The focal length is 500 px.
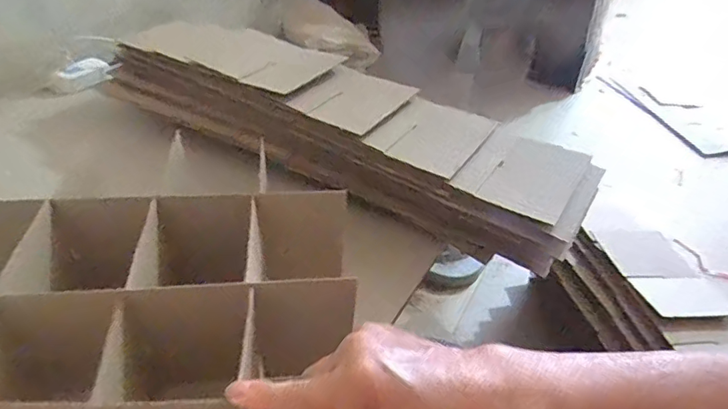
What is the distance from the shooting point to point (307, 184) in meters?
0.671

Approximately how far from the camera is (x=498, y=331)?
1.000 meters

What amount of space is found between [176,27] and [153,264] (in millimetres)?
600

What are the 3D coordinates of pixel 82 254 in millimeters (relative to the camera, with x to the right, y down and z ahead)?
(-258, 46, 460)

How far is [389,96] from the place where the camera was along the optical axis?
0.662 meters

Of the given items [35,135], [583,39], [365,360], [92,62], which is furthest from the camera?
[583,39]

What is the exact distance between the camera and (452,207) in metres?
0.562

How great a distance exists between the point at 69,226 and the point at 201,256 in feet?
0.386

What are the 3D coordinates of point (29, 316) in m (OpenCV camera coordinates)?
(-0.245, 0.082, 0.367)

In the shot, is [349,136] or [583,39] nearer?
[349,136]

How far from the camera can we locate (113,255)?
18.36 inches

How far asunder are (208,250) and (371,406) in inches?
10.87

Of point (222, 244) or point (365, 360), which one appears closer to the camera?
point (365, 360)

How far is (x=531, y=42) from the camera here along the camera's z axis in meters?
1.616

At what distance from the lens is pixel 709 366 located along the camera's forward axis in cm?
29.1

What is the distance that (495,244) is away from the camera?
56.8 cm

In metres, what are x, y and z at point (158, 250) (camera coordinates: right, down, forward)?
(-0.194, 0.044, 0.472)

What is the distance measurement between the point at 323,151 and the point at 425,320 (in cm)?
52.4

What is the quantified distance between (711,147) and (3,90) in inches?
87.30

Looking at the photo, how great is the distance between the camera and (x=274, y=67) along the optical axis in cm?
72.4

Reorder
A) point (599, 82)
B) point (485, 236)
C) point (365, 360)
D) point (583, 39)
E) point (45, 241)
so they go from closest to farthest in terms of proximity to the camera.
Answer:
point (365, 360) < point (45, 241) < point (485, 236) < point (583, 39) < point (599, 82)

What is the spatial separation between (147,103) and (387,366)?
0.660 metres

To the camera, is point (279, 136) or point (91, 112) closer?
point (279, 136)
